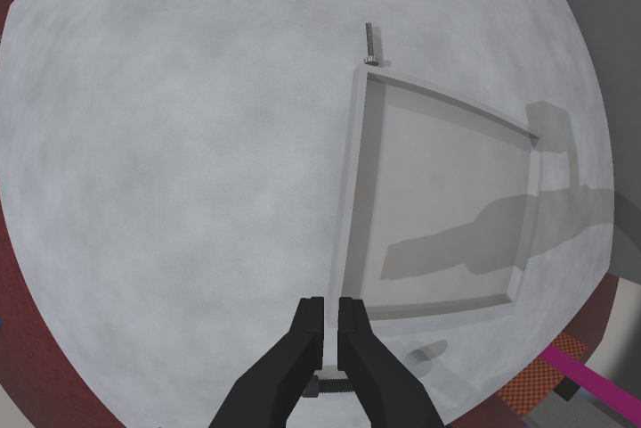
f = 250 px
In the wrist camera image, what side-to-side and up-down translation aligns the tool tip with the bolt at [326, 386]?
Answer:
Left by 0.4 cm, down by 8.7 cm
How far ahead of your fingertips is the bolt at [326, 386], counting only the way the gripper faces?
Answer:
1.8 cm
need the TCP aimed at the bolt at [370, 57], camera frame up or down?
Answer:
Up
can u tell if point [555, 265] is left or right of gripper
Answer:
Right
The cap: how far in front of the fingers, along the direction the hand points?
Answer:
3.3 cm
Please find the distance between point [501, 200] and the gripper's fingertips.
Answer:
16.6 cm
Figure out whether the cap lies left or right of the hand.
Answer:
Right
